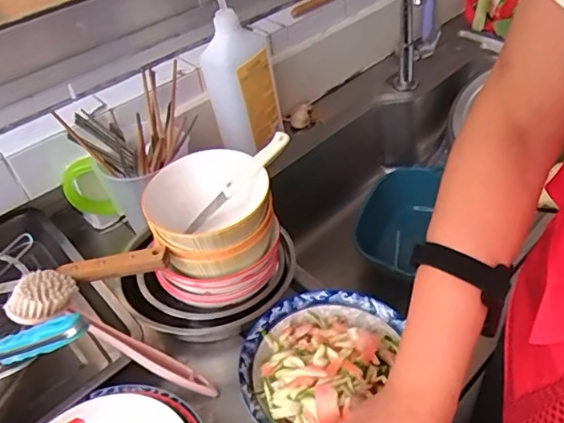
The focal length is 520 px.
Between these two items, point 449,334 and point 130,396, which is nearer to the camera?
point 449,334

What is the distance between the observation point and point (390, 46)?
1.089m

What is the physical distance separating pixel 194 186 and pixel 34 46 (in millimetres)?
304

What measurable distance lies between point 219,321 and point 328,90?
584 mm

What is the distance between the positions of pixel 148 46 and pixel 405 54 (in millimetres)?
477

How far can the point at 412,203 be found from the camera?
1.018 m

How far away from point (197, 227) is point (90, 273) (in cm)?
13.2

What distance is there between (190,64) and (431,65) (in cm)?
56.2

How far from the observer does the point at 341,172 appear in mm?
1028

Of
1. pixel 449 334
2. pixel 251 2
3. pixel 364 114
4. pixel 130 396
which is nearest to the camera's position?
pixel 449 334

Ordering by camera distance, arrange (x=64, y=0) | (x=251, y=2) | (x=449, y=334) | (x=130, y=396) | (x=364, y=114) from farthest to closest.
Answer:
1. (x=364, y=114)
2. (x=251, y=2)
3. (x=64, y=0)
4. (x=130, y=396)
5. (x=449, y=334)

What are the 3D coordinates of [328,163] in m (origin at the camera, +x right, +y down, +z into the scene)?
(0.092, -0.093, 0.998)

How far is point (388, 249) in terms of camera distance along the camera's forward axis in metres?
0.984

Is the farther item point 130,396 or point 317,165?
point 317,165

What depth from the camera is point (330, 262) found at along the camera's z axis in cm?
102.6

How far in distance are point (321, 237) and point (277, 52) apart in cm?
36.6

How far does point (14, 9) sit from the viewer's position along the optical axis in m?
0.686

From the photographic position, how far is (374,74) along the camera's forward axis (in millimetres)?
1089

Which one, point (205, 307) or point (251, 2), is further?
point (251, 2)

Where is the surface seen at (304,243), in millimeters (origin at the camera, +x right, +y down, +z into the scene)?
(45, 61, 1012)

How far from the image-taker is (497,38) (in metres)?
1.098

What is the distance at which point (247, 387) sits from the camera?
1.782ft

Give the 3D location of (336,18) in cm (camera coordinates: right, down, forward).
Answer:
(10.4, -37.1, 97.2)
